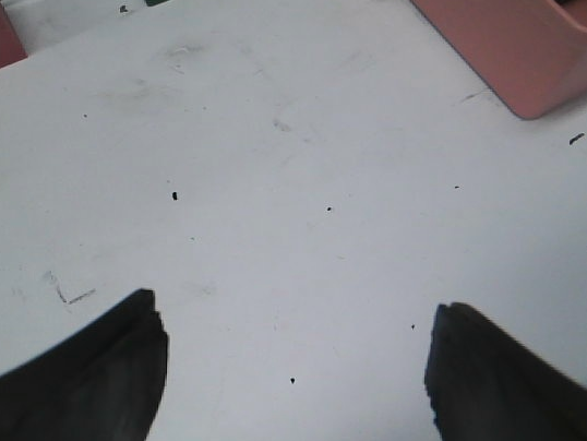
Looking at this photo, what's the depth of pixel (568, 264)?
34.8cm
In this photo, does pixel (524, 440) lie less than 11cm from the point the shot was taken from?
yes
What's the camera depth reading for pixel (292, 346)?
32.7cm
